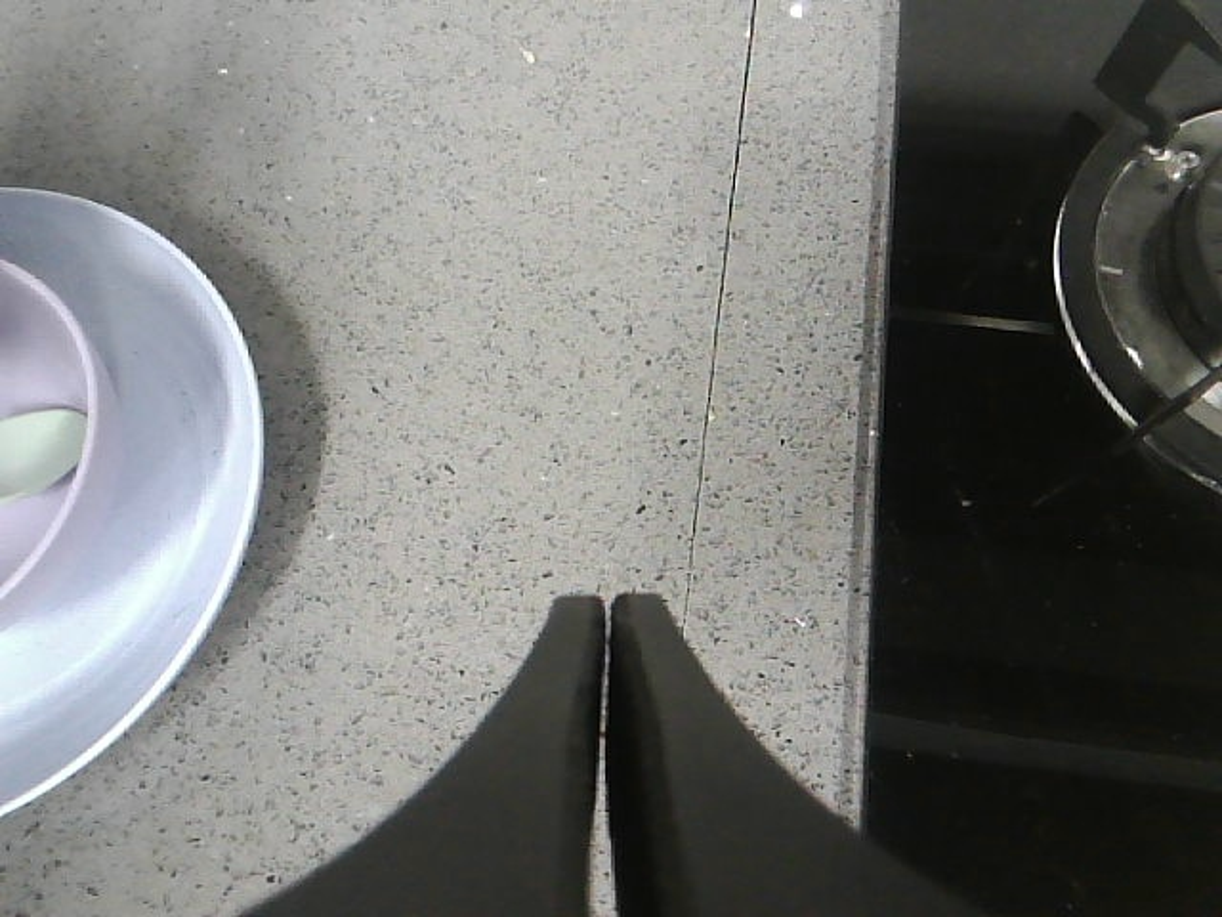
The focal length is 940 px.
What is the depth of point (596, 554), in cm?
32.1
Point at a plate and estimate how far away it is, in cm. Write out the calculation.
Position in the image: (174, 480)
Endpoints: (131, 218), (131, 725)
Span in pixels = 725 − 218 = 507 px
Actual span ≈ 17.4 cm
Depth = focal length × actual span ÷ span in pixels = 940 × 17.4 ÷ 507 = 32.3 cm
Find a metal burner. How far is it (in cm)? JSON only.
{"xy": [1156, 287], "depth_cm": 33.3}
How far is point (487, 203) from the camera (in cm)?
37.4
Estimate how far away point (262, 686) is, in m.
0.31
